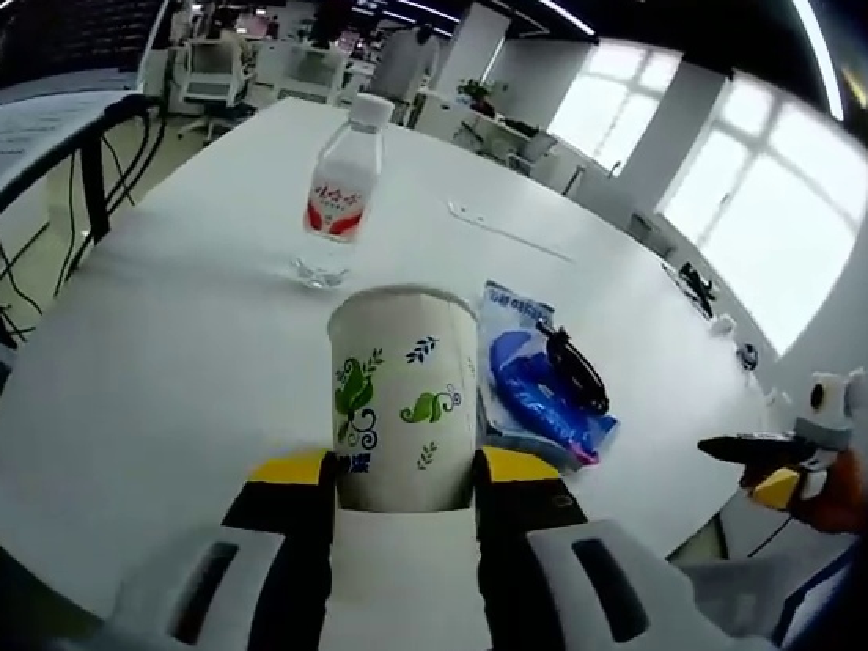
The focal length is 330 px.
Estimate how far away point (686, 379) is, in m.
0.50
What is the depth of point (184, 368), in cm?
20.5
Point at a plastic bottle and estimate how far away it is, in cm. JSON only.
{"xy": [348, 172], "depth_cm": 23.3}
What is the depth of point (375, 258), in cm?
38.2
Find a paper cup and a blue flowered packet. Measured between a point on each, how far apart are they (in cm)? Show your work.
Paper cup: pixel (403, 340), depth ≈ 11.4 cm
Blue flowered packet: pixel (529, 415), depth ≈ 26.2 cm
Difference across the image ≈ 13.4 cm
Depth difference = 26.2 - 11.4 = 14.8 cm
Total distance = √(difference across the image² + depth difference²) = √(13.4² + 14.8²) = 20.0 cm
